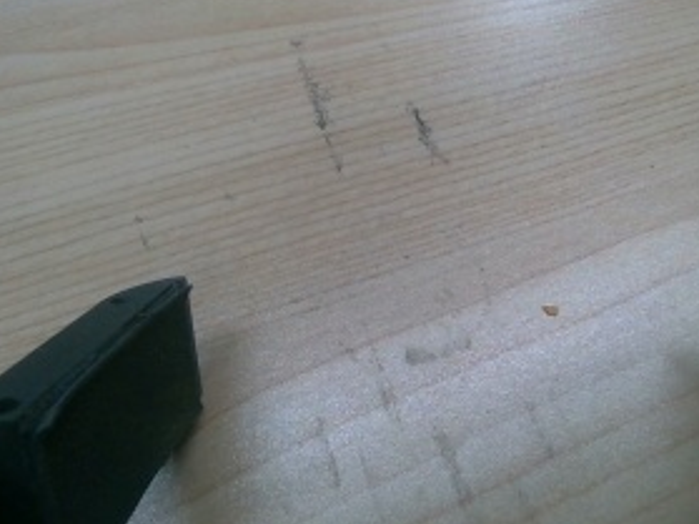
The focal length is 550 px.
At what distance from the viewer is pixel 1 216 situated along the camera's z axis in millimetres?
123

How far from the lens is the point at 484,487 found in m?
0.088

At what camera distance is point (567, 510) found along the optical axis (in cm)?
8.5

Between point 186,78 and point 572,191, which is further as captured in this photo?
point 186,78

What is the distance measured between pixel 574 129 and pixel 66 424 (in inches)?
4.36

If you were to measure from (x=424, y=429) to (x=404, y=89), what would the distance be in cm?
7.9

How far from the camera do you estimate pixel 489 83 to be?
0.127m

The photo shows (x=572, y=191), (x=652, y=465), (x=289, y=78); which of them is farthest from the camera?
(x=289, y=78)

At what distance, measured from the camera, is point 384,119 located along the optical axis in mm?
125

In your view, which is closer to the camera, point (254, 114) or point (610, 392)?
point (610, 392)

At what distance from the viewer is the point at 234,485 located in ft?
0.305

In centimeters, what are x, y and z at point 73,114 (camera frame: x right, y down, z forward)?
(-6.4, -3.5, 13.4)

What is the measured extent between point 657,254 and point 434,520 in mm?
67

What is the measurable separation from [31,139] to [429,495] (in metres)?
0.117

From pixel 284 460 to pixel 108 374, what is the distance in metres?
0.037

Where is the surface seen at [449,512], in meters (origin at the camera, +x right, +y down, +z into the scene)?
(0.016, 0.041, 0.087)

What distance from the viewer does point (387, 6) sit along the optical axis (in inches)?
5.58

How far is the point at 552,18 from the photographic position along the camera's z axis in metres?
0.135

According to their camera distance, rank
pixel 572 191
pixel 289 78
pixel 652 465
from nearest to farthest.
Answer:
pixel 652 465 → pixel 572 191 → pixel 289 78

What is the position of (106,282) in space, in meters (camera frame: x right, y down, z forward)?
(-0.048, 0.004, 0.113)

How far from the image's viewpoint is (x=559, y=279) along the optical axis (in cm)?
10.3

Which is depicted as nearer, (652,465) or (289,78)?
(652,465)

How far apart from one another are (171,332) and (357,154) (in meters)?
0.060
